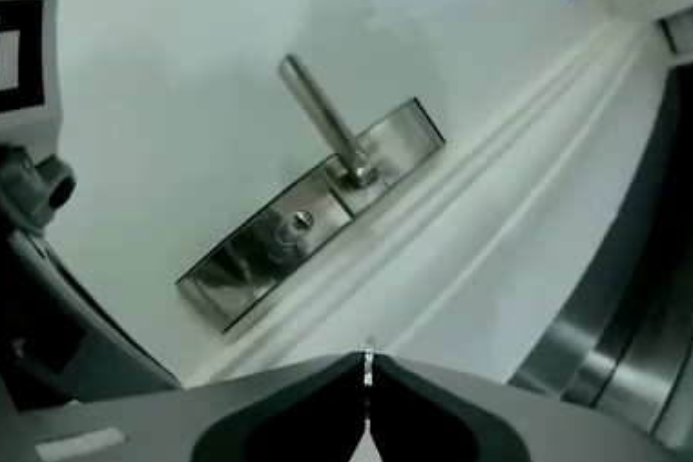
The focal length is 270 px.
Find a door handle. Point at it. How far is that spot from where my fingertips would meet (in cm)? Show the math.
Where the fingertips would meet: pixel (366, 349), depth ~ 10.7 cm
Door handle: pixel (314, 101), depth ~ 21.0 cm
Forward = object depth - fingertip depth = 21.0 - 10.7 = 10.3 cm
Right of the fingertips ~ -4.9 cm
Down from the fingertips ~ -14.9 cm
Distance = sqrt(forward**2 + right**2 + down**2) = sqrt(10.3**2 + (-4.9)**2 + (-14.9)**2) = 18.8 cm
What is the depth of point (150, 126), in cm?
21.8
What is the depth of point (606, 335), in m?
0.38
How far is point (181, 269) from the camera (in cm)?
23.2
